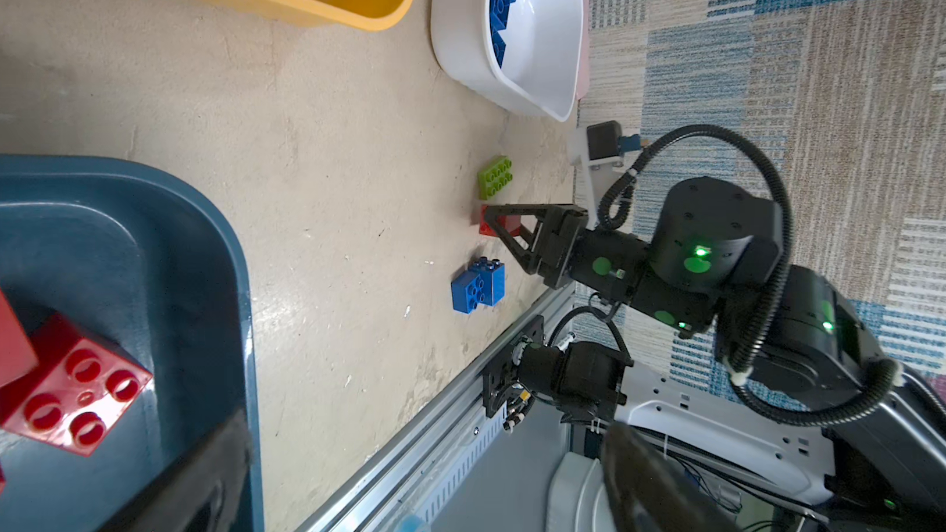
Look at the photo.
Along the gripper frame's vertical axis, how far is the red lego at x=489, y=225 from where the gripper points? You'd move 0.117 meters down.
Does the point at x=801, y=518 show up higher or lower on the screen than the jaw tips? The point at x=801, y=518 is lower in the camera image.
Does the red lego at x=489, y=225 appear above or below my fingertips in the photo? The red lego at x=489, y=225 appears above the fingertips in the photo.
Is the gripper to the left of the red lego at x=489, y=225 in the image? yes
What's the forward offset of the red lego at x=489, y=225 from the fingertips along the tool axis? Around 0.334 meters forward.
